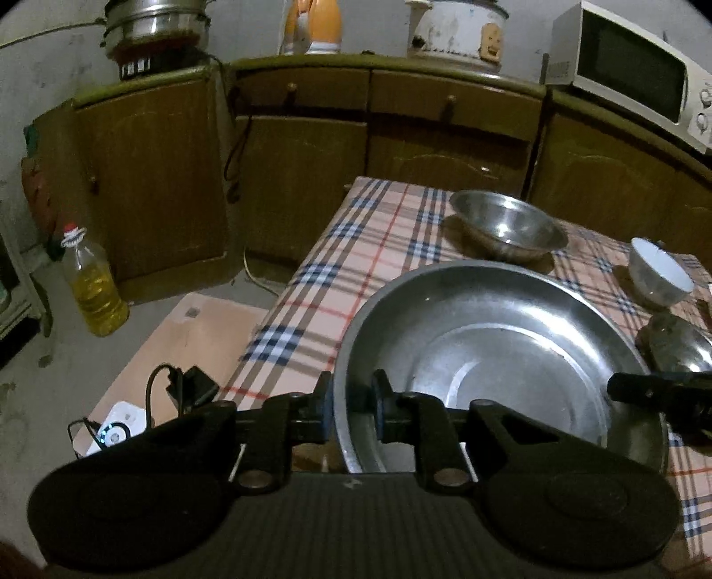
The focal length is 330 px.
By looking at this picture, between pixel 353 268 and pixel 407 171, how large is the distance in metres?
0.485

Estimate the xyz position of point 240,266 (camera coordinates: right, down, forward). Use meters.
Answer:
(-0.378, -0.124, 1.049)

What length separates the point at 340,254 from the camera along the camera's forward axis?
1.185ft

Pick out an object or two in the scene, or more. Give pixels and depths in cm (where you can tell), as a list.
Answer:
- large steel plate (499, 356): 20.7 cm
- plaid-covered table (356, 250): 37.5 cm
- steel bowl (507, 225): 44.0 cm
- white ceramic bowl (661, 279)

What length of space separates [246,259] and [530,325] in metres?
0.965

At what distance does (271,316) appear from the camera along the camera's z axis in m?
0.291

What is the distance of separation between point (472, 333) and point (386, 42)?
1.159 metres

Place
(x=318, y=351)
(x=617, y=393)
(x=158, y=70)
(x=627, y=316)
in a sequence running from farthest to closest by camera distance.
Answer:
(x=158, y=70)
(x=627, y=316)
(x=318, y=351)
(x=617, y=393)

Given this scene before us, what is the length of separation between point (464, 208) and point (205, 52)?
1.396 metres

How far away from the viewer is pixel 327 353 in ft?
0.824

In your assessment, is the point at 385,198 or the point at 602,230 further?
the point at 602,230

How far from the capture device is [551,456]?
0.060 metres

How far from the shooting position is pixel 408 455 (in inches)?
6.00

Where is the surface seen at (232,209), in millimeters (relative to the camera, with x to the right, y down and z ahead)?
(-367, -282, 922)

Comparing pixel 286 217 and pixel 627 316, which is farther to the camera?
pixel 286 217

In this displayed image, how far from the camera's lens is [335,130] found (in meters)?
0.701

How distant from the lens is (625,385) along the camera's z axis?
6.16 inches

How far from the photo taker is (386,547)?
1.65 inches
